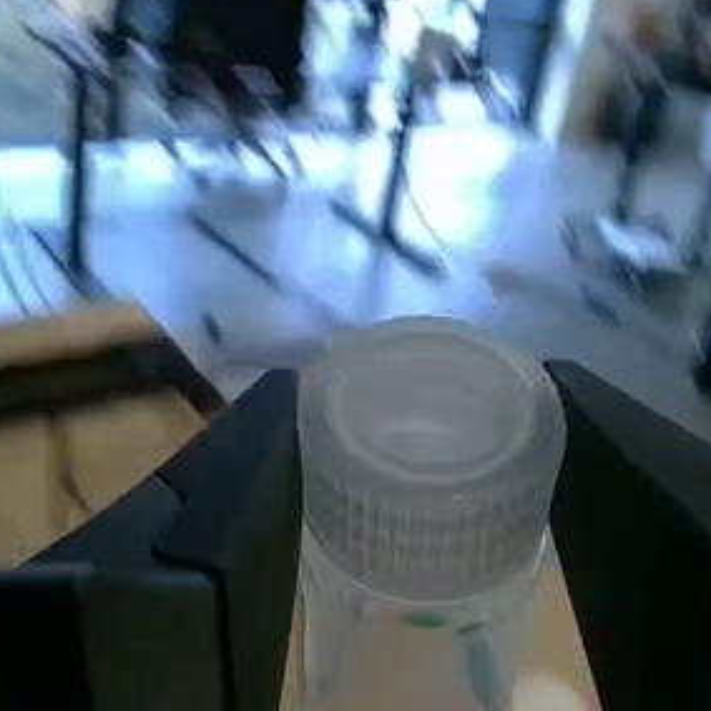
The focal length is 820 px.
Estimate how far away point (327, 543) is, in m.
0.098
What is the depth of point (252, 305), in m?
2.775
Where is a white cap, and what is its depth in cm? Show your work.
Position in the image: (428, 408)
Edge pixels: (432, 320), (432, 599)
Apparent size = 599 − 320 = 279 px
Real size ≈ 3.4 cm
Depth = focal length × real size ÷ apparent size = 820 × 3.4 ÷ 279 = 10.0 cm
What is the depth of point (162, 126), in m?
3.744
